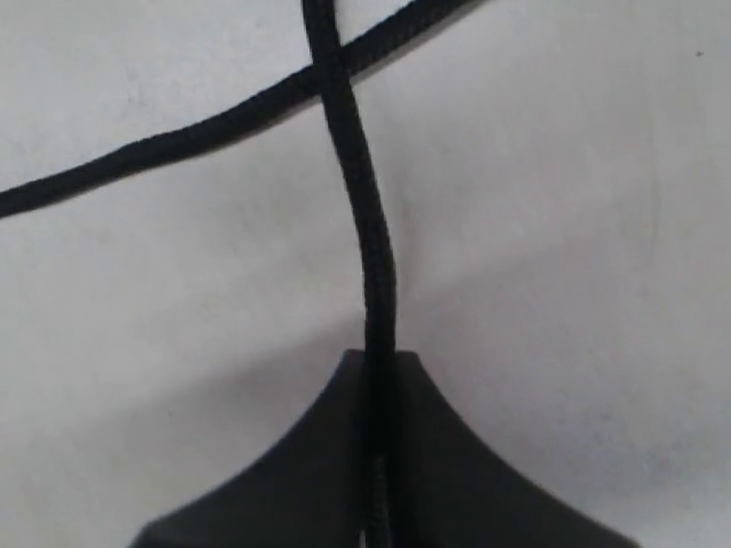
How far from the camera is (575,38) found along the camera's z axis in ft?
0.42

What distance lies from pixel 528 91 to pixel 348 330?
7.2 centimetres

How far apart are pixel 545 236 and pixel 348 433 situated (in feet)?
0.26

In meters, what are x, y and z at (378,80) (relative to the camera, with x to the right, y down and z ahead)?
(0.003, -0.040, 0.130)

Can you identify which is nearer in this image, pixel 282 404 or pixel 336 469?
pixel 336 469

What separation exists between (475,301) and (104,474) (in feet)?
0.36

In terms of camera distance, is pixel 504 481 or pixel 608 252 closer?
pixel 504 481

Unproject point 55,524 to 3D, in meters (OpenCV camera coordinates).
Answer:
(-0.087, 0.077, 0.159)

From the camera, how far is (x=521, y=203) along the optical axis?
5.35 inches

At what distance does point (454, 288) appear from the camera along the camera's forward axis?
14.1cm

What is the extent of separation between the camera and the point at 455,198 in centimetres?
13.6

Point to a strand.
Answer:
(363,228)

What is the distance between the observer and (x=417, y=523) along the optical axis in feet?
0.21

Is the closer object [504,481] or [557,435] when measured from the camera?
[504,481]

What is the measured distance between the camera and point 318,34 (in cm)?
12.6

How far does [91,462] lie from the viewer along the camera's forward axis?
0.508 feet

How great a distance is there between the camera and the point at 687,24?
126 mm

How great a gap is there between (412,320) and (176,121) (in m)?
0.07
